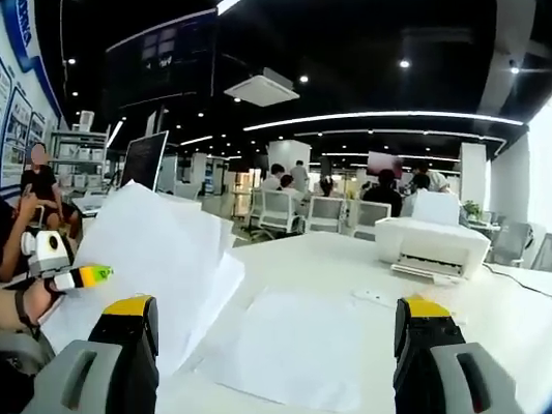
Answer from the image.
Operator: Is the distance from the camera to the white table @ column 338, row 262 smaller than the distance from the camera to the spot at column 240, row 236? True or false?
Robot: true
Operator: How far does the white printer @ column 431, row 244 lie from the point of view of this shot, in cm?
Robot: The camera is 57.6 centimeters from the white printer @ column 431, row 244.
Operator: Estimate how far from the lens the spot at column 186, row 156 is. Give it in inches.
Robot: 194.0 inches, roughly.
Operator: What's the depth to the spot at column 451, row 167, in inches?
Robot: Its depth is about 171.9 inches.
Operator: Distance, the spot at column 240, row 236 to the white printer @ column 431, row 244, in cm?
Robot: Straight line: 342.6 centimeters.
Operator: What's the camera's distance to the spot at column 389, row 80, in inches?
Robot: 108.0 inches, roughly.
